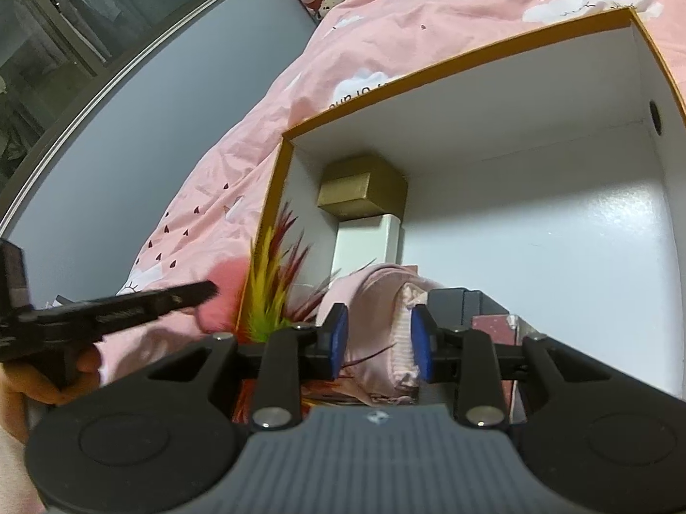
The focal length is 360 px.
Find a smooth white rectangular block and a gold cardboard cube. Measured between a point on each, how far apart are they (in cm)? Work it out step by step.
Smooth white rectangular block: at (369, 247), depth ≈ 31.5 cm
Gold cardboard cube: at (362, 186), depth ≈ 30.9 cm
Offset across the image ≈ 5.2 cm
Depth offset = 31.5 - 30.9 = 0.6 cm
Straight-line distance = √(offset across the image² + depth offset²) = √(5.2² + 0.6²) = 5.2 cm
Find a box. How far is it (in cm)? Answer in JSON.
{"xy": [677, 288], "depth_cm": 17.5}
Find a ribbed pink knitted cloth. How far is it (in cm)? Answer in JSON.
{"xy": [381, 331], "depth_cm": 20.0}
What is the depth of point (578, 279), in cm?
22.2
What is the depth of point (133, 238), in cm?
119.6
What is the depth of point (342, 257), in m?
0.327
